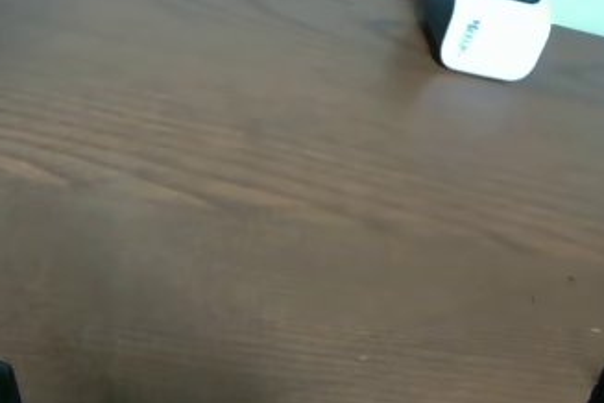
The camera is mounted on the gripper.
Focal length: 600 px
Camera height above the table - 230 millimeters.
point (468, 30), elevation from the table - 39 millimeters.
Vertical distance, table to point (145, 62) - 0 millimeters.
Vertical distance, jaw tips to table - 143 millimeters.
